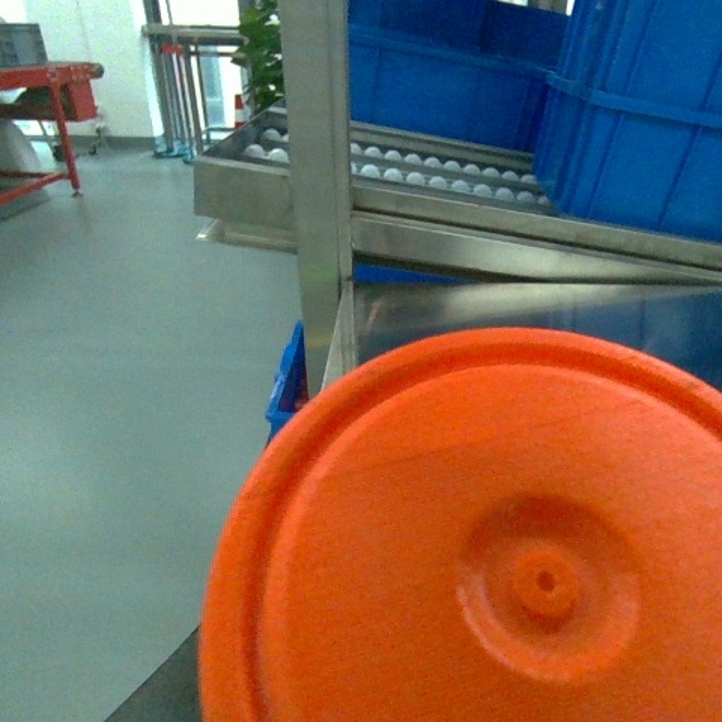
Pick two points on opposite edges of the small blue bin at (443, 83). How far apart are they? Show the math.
Physical size ≈ 15.8 cm
Edges: (433, 135), (451, 49)
Size in pixels = √((451 − 433)² + (135 − 49)²) = 88 px
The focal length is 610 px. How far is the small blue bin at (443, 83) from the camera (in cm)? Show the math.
Depth = focal length × physical size / size in pixels = 610 × 15.8 / 88 = 109.5 cm
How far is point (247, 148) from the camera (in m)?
0.927
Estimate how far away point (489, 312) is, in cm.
67.0
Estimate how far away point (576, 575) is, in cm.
7.8
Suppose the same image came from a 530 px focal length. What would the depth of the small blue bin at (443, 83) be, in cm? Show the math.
Depth = focal length × physical size / size in pixels = 530 × 15.8 / 88 = 95.2 cm
